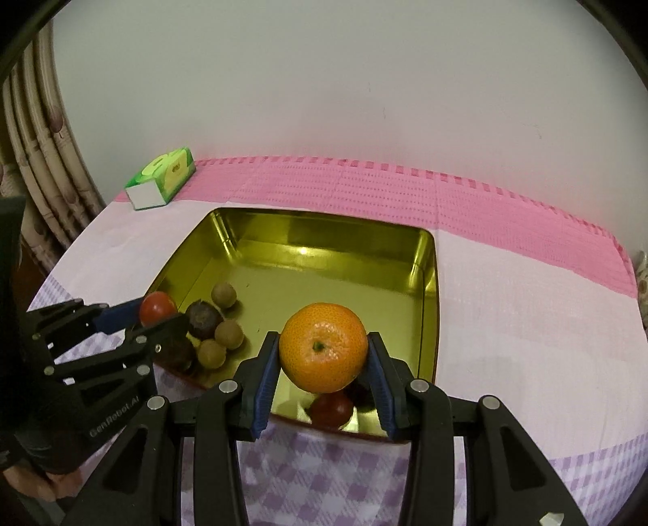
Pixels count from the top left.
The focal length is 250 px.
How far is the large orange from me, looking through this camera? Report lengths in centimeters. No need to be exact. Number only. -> 10
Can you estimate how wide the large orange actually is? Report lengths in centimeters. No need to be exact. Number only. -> 4
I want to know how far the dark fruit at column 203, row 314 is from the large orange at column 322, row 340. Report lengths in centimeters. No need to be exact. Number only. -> 14
